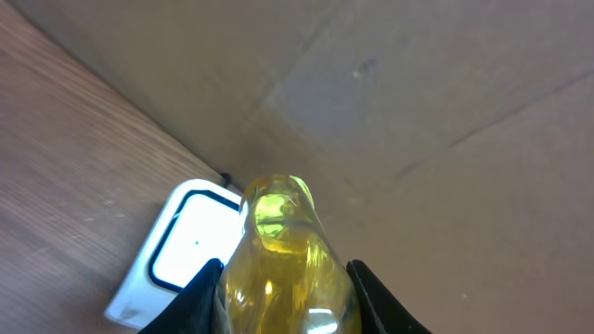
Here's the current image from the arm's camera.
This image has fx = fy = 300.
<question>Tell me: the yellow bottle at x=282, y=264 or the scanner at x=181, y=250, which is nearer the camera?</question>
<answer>The yellow bottle</answer>
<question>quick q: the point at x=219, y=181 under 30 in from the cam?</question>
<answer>Yes</answer>
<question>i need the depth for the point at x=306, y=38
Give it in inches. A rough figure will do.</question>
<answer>Around 10 in</answer>
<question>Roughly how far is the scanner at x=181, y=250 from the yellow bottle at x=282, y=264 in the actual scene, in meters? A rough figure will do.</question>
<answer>Around 0.19 m</answer>
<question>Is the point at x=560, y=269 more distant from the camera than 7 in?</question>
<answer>Yes</answer>
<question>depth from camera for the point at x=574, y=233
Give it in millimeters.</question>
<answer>Around 255 mm</answer>
